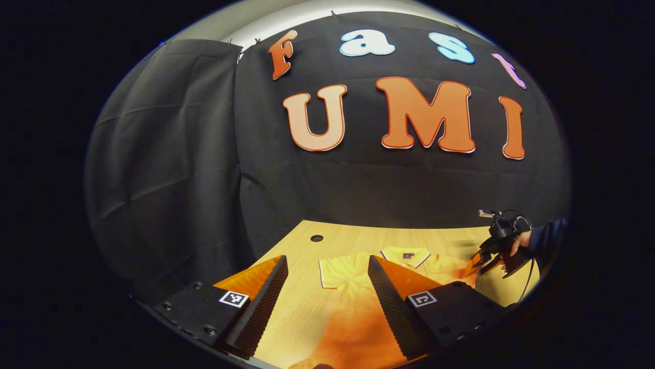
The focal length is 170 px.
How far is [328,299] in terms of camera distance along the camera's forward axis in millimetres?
355

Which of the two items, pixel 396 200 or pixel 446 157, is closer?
pixel 446 157

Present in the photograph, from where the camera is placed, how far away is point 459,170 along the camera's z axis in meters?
0.483

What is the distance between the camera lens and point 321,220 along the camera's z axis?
0.834 m

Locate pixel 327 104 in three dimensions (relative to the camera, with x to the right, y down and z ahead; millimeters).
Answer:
(4, -381, 599)

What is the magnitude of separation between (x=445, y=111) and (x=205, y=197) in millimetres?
1072

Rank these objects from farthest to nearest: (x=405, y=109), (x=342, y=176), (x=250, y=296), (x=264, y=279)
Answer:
(x=342, y=176) → (x=405, y=109) → (x=264, y=279) → (x=250, y=296)

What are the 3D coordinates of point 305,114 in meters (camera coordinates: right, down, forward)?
(-0.092, -0.355, 0.654)

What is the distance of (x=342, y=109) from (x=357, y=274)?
67.9 centimetres

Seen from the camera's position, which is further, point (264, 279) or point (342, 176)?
point (342, 176)

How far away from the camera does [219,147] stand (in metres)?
0.658

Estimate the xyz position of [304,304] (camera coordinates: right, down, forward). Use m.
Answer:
(-0.060, 0.370, 0.338)

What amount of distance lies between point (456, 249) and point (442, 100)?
628 mm

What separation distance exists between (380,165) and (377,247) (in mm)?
366

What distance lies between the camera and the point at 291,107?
662 mm

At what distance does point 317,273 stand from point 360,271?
0.472 ft

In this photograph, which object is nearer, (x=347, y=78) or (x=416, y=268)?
(x=416, y=268)

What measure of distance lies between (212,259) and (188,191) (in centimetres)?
40.0

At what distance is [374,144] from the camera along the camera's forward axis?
59.5cm

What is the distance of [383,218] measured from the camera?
697 mm

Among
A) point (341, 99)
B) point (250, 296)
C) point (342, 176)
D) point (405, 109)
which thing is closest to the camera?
point (250, 296)

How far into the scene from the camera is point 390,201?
25.82 inches

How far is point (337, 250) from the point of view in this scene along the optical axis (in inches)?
23.41
